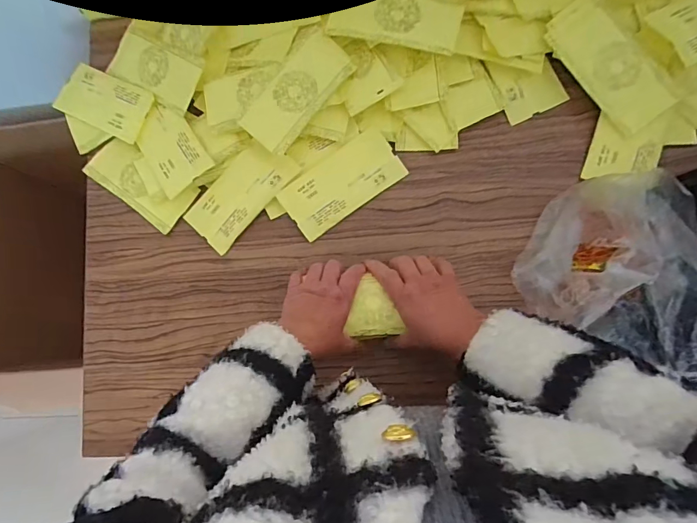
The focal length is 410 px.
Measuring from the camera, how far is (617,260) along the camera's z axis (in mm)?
490

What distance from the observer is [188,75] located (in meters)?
0.598

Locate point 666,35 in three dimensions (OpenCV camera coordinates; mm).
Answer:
(402, -289, 576)

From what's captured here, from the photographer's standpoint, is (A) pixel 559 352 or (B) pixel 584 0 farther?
(B) pixel 584 0

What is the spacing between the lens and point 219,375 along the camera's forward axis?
15.60 inches

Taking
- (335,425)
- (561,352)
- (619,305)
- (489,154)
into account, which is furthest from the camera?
(489,154)

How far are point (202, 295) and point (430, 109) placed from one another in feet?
1.400

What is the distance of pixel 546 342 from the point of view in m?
0.400

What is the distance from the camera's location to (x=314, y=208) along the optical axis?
0.597 m

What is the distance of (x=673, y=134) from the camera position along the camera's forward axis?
60.4 cm

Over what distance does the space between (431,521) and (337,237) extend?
1.396 ft

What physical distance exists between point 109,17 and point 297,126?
1.377 feet

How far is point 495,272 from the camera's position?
58.8cm

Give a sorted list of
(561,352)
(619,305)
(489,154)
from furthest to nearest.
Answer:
(489,154)
(619,305)
(561,352)

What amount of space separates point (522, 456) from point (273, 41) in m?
0.595

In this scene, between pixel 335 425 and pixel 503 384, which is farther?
pixel 503 384

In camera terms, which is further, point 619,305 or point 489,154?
point 489,154

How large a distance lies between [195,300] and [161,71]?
0.354 m

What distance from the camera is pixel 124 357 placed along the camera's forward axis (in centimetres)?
59.5

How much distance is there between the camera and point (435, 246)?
594mm

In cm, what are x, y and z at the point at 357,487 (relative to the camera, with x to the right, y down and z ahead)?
(0.4, 11.8, 21.8)

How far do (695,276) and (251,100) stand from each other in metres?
0.566

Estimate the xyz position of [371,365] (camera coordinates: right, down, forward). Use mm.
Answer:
(29, 142, 573)
